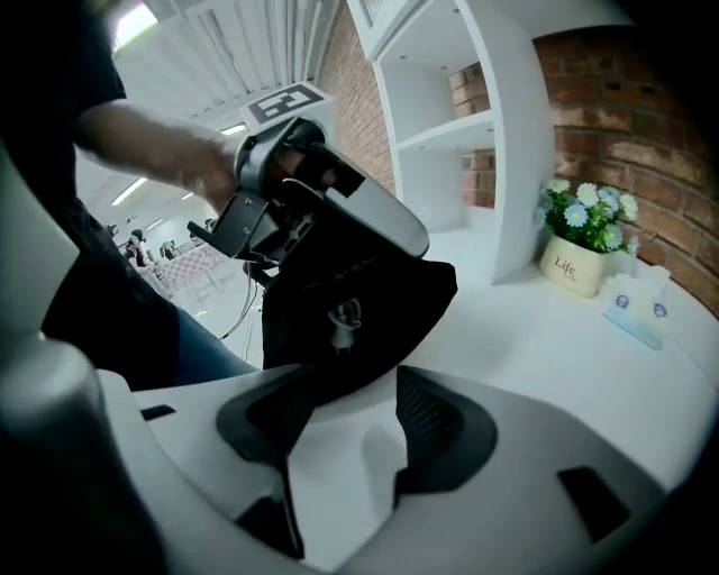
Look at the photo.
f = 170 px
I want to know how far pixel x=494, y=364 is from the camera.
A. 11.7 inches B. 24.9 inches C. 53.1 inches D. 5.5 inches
D
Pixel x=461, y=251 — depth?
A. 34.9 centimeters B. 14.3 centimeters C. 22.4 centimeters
A
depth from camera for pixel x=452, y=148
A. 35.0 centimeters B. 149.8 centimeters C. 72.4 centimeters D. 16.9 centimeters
A
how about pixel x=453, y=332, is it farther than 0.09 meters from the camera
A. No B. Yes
B
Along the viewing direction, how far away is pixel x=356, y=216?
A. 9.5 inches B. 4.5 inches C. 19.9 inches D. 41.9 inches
B
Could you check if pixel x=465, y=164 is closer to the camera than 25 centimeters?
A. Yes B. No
B
